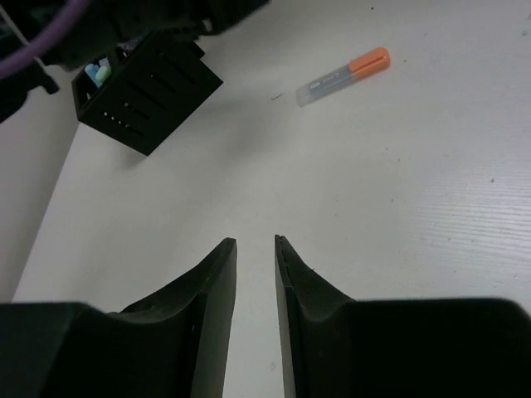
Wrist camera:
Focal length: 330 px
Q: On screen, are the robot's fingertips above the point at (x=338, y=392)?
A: yes
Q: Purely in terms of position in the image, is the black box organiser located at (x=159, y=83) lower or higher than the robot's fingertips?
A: higher
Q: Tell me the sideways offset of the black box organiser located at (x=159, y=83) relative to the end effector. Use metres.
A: left: 0.153
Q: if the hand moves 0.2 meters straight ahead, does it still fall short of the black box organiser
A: yes
